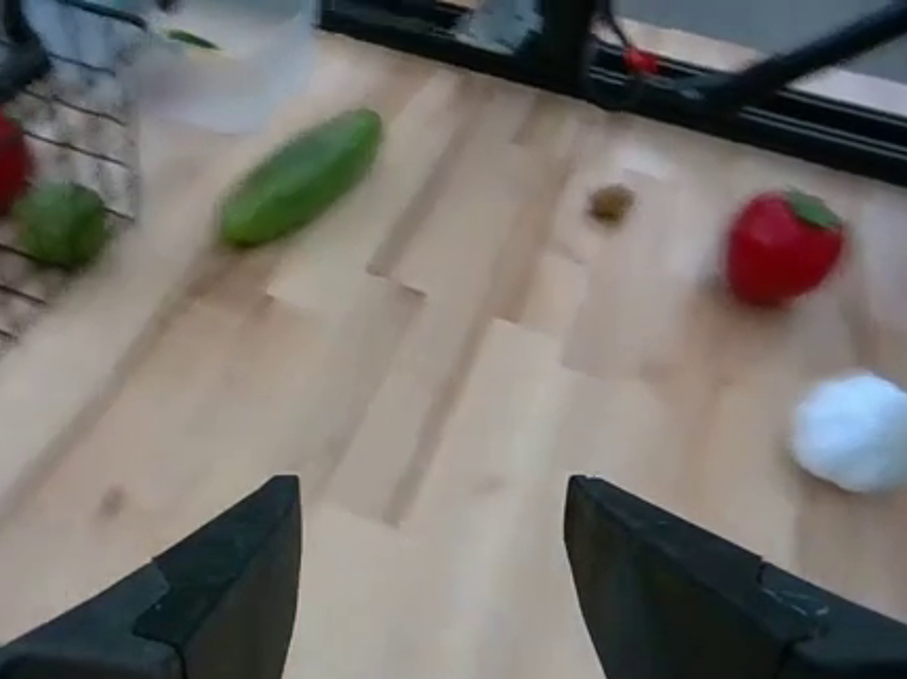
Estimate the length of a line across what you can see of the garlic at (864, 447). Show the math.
Actual size ≈ 5.6 cm
Endpoints: (848, 490), (889, 382)
Size in the image = √((889 − 848)² + (490 − 382)²) = 116 px
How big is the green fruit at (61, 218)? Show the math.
Actual size ≈ 4.9 cm
Endpoints: (61, 183), (61, 268)
Size in the image = 268 − 183 = 85 px
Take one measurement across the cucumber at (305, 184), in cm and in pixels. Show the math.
Actual size ≈ 4.6 cm
Endpoints: (280, 150), (324, 209)
Size in the image = √((324 − 280)² + (209 − 150)²) = 74 px
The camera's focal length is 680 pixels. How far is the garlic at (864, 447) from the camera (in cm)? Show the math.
Distance = focal length × actual size / size in the image = 680 × 5.6 / 116 = 32.8 cm
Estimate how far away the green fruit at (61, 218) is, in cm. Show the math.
Distance = focal length × actual size / size in the image = 680 × 4.9 / 85 = 39.2 cm
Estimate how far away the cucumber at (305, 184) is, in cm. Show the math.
Distance = focal length × actual size / size in the image = 680 × 4.6 / 74 = 42.3 cm
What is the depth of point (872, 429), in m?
0.324
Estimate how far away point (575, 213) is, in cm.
48.0
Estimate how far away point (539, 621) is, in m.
0.298
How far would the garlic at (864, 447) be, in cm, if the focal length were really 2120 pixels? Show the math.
Distance = focal length × actual size / size in the image = 2120 × 5.6 / 116 = 102.3 cm
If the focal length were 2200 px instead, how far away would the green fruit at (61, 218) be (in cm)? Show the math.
Distance = focal length × actual size / size in the image = 2200 × 4.9 / 85 = 126.8 cm
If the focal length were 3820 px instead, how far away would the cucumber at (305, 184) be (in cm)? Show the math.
Distance = focal length × actual size / size in the image = 3820 × 4.6 / 74 = 237.5 cm
